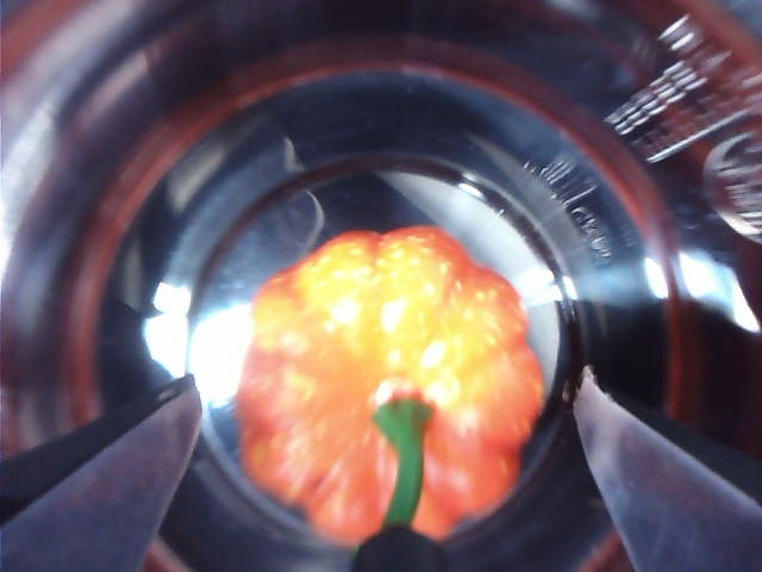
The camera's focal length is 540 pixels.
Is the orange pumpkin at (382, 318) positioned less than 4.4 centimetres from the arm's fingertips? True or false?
true
